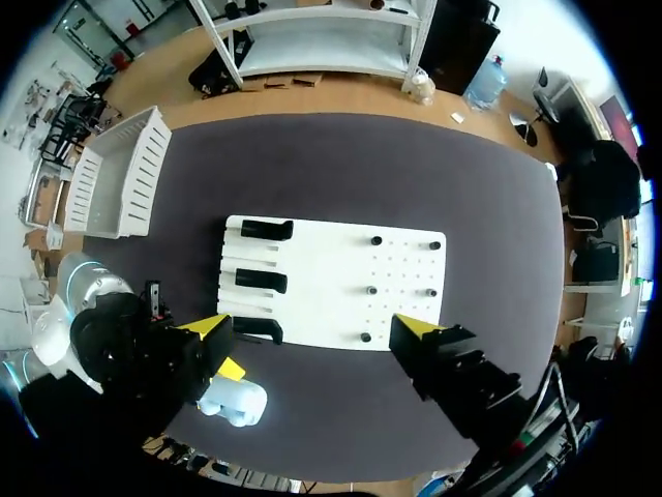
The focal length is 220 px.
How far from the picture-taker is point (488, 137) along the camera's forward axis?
1.027m

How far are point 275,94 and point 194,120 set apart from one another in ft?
2.022

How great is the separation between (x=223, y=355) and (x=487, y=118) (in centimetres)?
186.6

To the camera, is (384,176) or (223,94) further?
(223,94)

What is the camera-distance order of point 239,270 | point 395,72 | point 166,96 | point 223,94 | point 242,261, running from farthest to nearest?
1. point 166,96
2. point 223,94
3. point 395,72
4. point 242,261
5. point 239,270

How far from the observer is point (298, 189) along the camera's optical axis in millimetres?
289

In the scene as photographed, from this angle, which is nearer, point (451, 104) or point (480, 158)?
point (480, 158)

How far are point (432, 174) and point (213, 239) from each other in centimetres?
33.1

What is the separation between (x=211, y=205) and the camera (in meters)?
0.296

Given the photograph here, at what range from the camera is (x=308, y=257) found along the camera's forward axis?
0.878ft

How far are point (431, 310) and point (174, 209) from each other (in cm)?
41.4

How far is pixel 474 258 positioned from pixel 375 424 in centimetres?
28.9

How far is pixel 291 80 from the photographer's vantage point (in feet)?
3.738

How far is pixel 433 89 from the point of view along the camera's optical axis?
0.991 metres

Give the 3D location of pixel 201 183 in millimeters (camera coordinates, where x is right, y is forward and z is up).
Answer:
(-185, 303, 91)

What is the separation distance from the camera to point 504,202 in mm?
263

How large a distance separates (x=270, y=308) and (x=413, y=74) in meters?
1.428

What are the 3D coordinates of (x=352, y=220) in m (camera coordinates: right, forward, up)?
(0.044, 0.278, 0.027)

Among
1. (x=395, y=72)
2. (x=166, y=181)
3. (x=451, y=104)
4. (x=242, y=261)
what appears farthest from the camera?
(x=451, y=104)

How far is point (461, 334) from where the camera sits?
0.066 metres

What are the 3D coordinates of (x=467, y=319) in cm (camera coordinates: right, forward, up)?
(21.5, 24.8, -11.3)

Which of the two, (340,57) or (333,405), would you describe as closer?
(333,405)

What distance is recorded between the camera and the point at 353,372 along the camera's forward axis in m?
0.252
